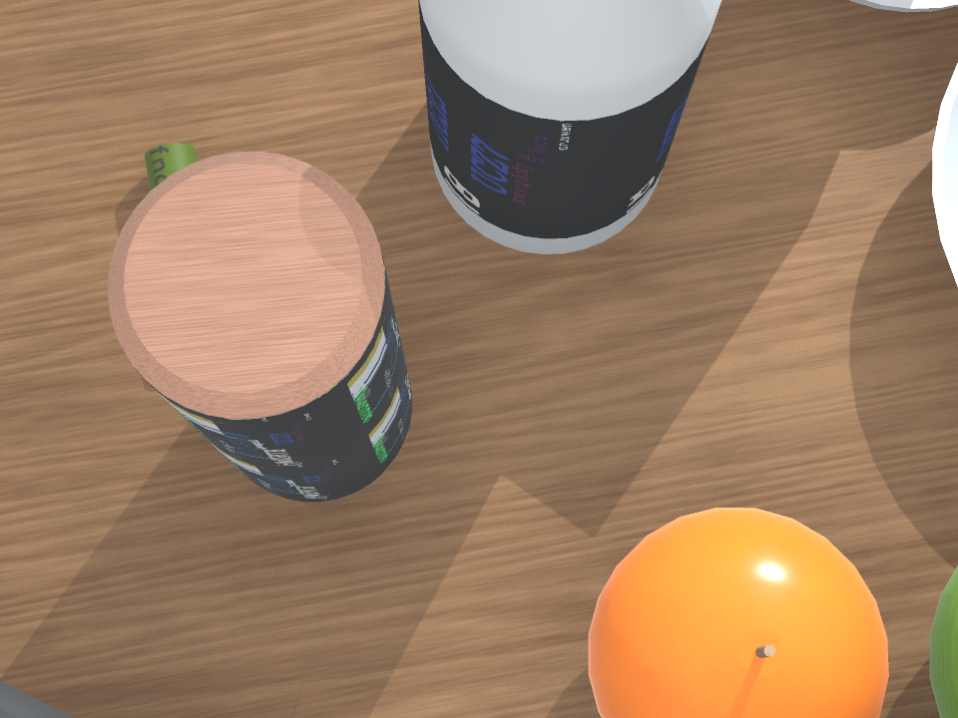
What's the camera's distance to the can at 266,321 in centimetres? 28.4 cm.
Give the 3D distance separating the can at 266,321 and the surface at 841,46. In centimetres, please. 22.9 cm.
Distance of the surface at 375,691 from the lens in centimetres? 40.0 cm.
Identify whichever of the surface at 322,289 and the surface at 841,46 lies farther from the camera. The surface at 841,46.
